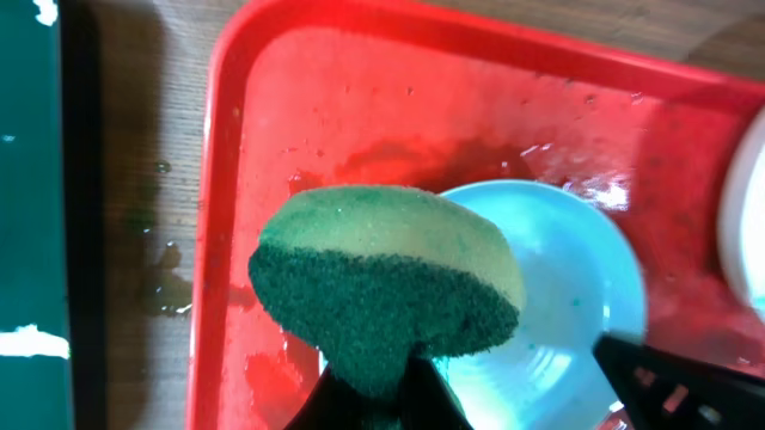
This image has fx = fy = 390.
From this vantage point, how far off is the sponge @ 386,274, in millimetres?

74

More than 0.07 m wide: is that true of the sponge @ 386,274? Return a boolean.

false

